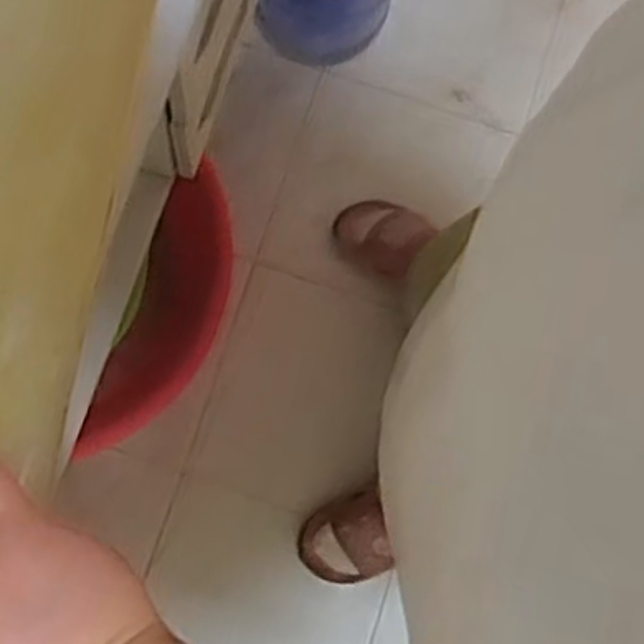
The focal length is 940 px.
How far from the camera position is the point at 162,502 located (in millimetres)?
1265

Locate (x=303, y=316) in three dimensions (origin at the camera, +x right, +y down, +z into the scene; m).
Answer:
(-0.030, -0.011, 1.346)

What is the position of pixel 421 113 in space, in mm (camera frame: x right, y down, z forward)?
(146, -314, 1404)

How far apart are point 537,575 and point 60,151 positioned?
0.42 metres

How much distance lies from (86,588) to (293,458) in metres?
0.92

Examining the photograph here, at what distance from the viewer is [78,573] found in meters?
0.43

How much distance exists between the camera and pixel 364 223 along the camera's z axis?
1296 millimetres

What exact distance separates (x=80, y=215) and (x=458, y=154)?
0.93 meters

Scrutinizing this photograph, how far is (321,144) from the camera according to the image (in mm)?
1349

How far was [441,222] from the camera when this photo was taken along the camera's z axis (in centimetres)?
135.5

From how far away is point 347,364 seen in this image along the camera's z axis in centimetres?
136.6

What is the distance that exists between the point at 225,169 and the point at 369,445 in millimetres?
445

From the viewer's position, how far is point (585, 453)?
234mm

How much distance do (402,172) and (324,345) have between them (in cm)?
27.6

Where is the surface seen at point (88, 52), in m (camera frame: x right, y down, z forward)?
(-0.142, -0.164, 0.552)

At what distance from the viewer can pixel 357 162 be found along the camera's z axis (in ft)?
4.46

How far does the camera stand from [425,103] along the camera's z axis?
1.41 meters
